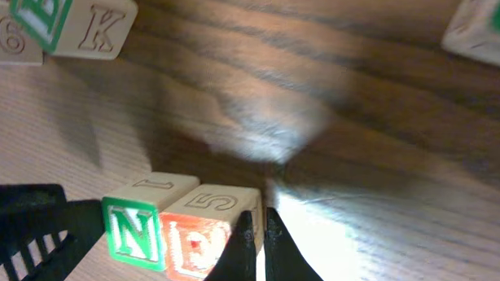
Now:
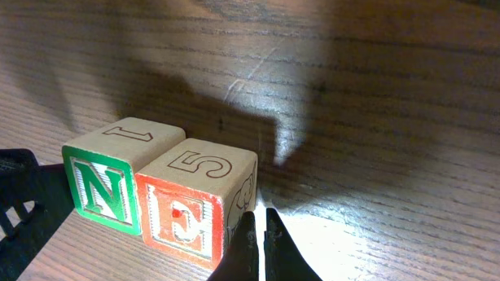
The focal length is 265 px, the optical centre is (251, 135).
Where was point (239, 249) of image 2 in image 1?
on the gripper
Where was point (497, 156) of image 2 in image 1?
[449, 258]
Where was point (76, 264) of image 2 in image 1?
out of view
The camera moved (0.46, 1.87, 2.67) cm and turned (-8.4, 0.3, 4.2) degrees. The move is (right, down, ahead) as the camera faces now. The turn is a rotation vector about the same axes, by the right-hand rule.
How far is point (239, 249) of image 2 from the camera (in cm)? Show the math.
Same point in image 1: it moves with the camera, so can't triangulate
Depth ≈ 6.6 cm
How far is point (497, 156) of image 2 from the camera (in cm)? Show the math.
Same point in image 1: (449, 258)
Lens distortion: small
Corrected for the turn = (449, 258) rotated by (8.4, -0.3, -4.2) degrees = (444, 200)
Shift in x = 444 - 497 = -53 px
Pixels from centre = 444 - 251 = 193 px
Depth = (focal length · move right - pixels from centre · move ahead) / shift = (265 · 0.46 - 193 · 2.67) / (-53) = (121.9 - 515.31) / (-53) = -393.41 / (-53) = 7.4 cm
